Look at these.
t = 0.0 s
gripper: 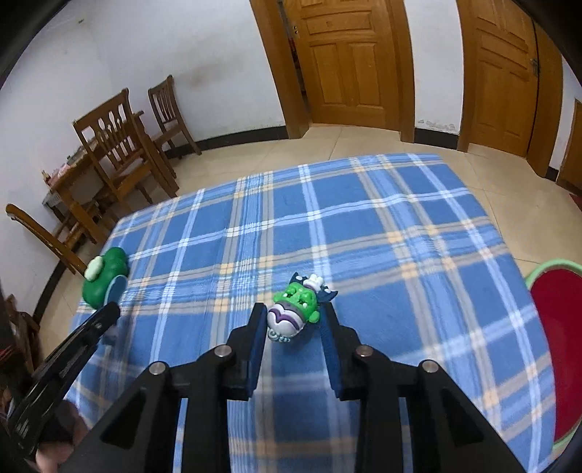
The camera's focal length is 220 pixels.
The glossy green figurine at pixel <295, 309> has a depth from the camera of 117 mm.
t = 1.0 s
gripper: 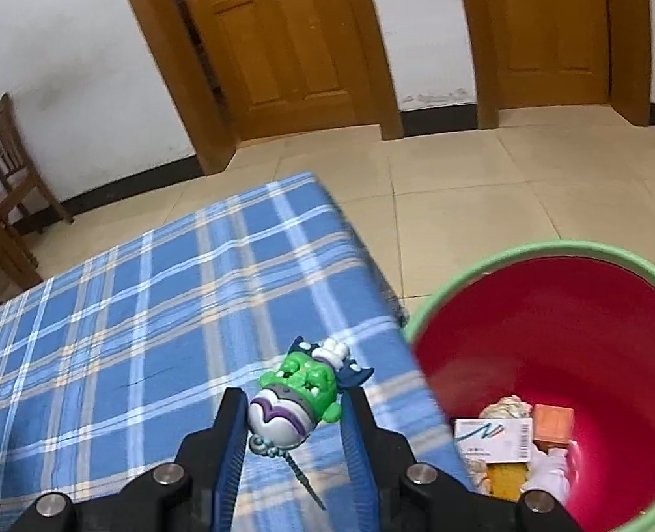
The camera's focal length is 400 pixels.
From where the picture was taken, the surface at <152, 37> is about 1457 mm away.
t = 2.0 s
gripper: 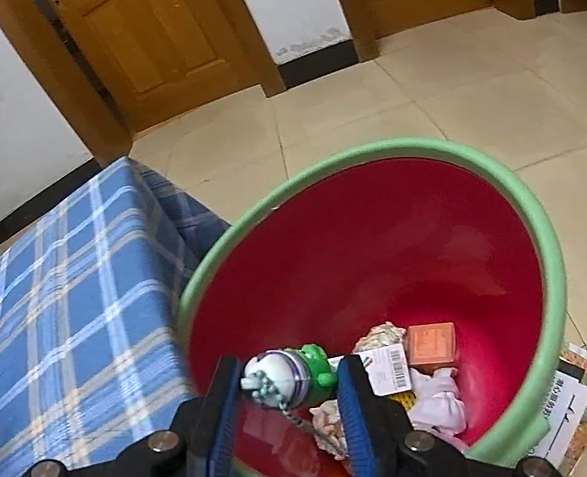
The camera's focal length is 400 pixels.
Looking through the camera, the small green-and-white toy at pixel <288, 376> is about 114 mm away.
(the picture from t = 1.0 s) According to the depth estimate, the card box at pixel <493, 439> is 373 mm from the camera.
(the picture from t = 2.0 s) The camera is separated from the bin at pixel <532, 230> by 186 mm.
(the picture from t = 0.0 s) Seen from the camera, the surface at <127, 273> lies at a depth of 238 mm.
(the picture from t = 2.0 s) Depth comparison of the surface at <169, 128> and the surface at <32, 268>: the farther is the surface at <169, 128>.
